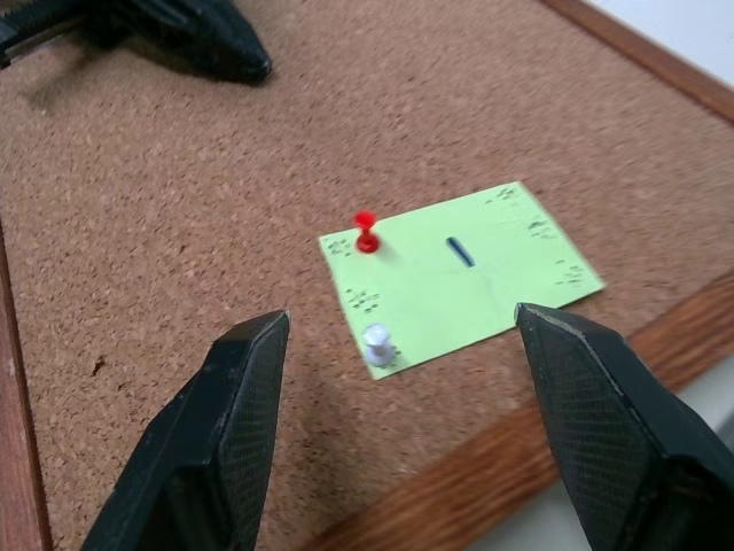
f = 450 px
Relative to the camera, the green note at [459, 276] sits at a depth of 14 centimeters.
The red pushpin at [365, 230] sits 14 centimeters from the camera.
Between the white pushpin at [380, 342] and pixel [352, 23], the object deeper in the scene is pixel [352, 23].
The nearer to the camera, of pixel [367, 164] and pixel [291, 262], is pixel [291, 262].
